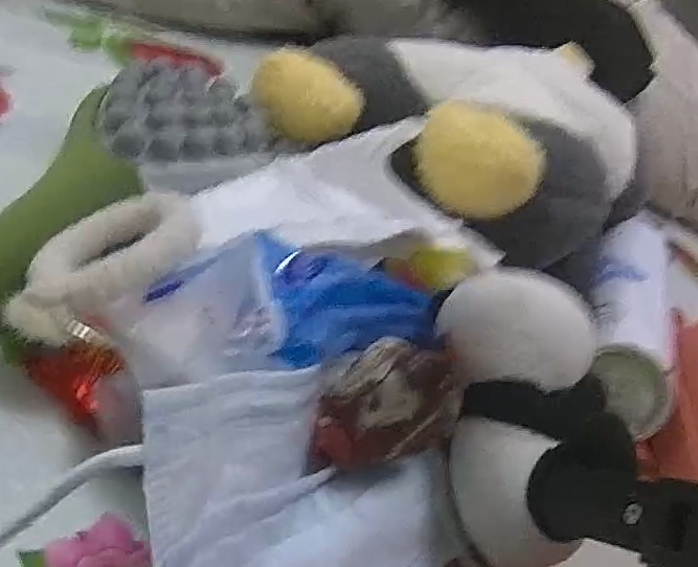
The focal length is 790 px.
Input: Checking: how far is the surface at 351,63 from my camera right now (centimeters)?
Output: About 39.8 centimeters.
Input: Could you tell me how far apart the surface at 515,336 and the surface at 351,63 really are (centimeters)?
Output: About 19.2 centimeters.
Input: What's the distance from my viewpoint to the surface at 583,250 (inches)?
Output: About 17.7 inches.
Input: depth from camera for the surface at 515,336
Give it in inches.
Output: About 10.5 inches.
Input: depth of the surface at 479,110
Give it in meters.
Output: About 0.346 meters.
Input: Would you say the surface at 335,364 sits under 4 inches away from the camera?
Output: Nope.
